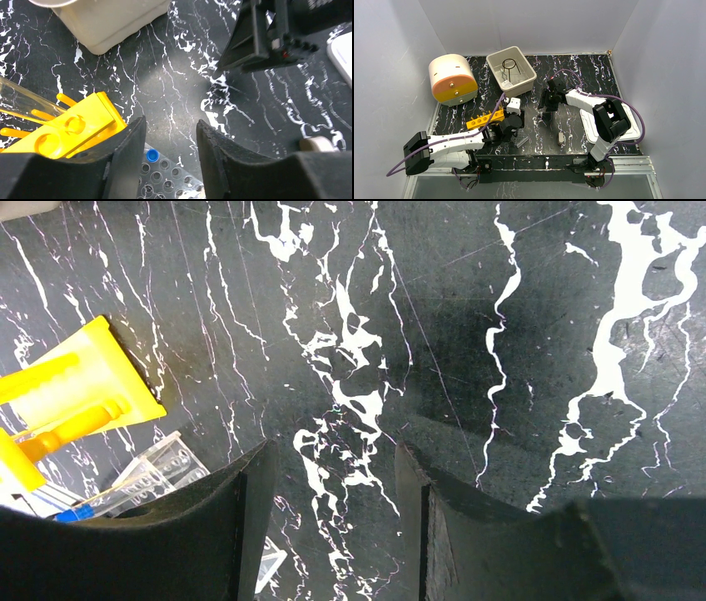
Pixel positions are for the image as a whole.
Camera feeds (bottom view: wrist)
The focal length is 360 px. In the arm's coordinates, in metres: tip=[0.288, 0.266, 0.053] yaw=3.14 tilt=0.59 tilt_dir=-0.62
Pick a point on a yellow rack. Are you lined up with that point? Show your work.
Yellow rack: pixel (75, 393)
Where the gripper would land: (373, 405)
Error right in the picture ≈ -0.251 m
Error up in the picture ≈ -0.048 m (as if seen from straight overhead; perspective puts the point's pixel above the landing spot)
Picture right, in the arm's axes = (cos(yaw), sin(yaw)) = (cos(3.14), sin(3.14)) = (-1.000, 0.002)
Picture up, in the arm's axes = (-sin(yaw), cos(yaw)) = (-0.002, -1.000)
Move = error right × picture right + error up × picture up = -0.251 × (-1.000, 0.002) + (-0.048) × (-0.002, -1.000) = (0.251, 0.047) m
Goal = tip + move = (0.288, 0.266) + (0.251, 0.047) = (0.539, 0.313) m
Length of the move = √(0.251² + 0.047²) = 0.255 m
Lined up (within 0.02 m)? 0.255 ≥ 0.02, so no
